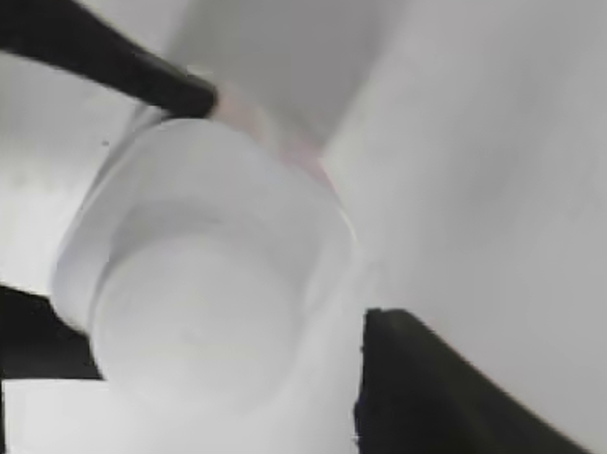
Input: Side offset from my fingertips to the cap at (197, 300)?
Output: 0.3cm to the right
